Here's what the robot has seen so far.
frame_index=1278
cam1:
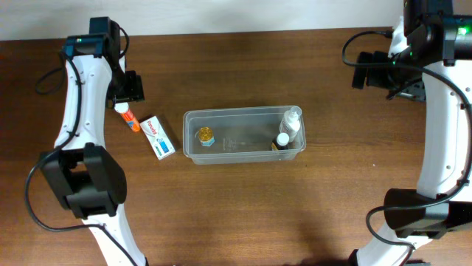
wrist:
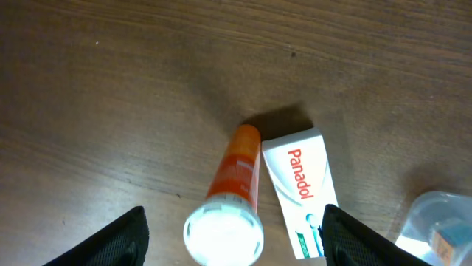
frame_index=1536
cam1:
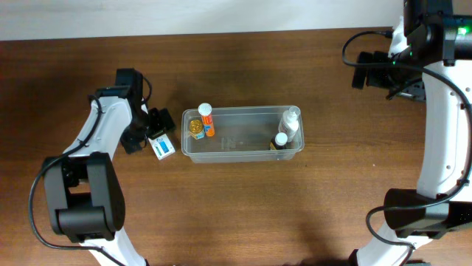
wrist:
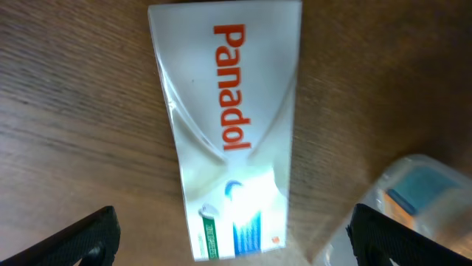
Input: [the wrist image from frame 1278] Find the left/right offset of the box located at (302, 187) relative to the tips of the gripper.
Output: right 5.7 cm
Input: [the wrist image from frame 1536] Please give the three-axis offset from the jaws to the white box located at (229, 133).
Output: left 0.2 cm / up 3.0 cm / forward 1.5 cm
